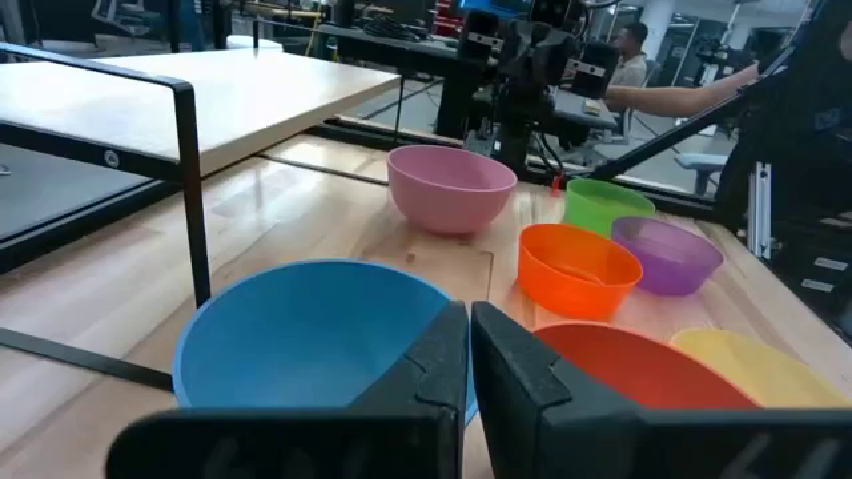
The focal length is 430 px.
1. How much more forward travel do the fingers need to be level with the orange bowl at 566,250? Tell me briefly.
Close to 0.340 metres.
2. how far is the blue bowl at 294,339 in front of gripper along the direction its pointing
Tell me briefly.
That'd be 0.136 metres.
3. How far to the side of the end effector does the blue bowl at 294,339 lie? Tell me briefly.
About 0.095 metres left.
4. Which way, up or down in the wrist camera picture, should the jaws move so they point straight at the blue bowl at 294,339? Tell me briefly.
That's a move down.
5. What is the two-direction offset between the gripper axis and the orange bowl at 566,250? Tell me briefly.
Go 0.136 metres right and 0.111 metres down.
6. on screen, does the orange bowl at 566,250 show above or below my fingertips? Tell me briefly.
In the image, the orange bowl at 566,250 is above the fingertips.
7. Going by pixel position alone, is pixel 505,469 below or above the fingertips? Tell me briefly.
Pixel 505,469 appears below the fingertips in the picture.
